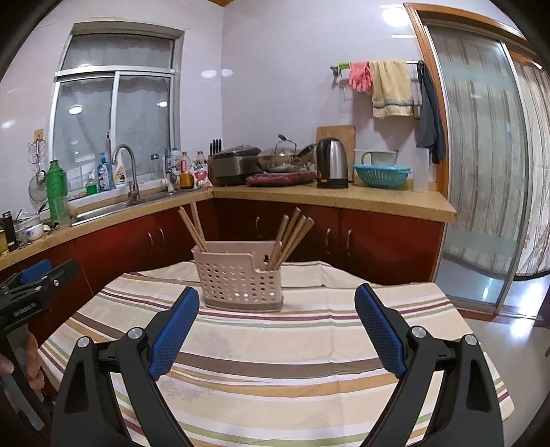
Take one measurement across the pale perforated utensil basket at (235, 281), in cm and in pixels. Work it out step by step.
Actual size ≈ 15.6 cm
Edge pixels: (236, 242), (237, 311)
Apparent size = √((237 − 236)² + (311 − 242)²) = 69 px
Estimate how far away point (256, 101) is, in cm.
143.8
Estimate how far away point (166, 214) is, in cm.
91.2
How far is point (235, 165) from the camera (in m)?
1.179
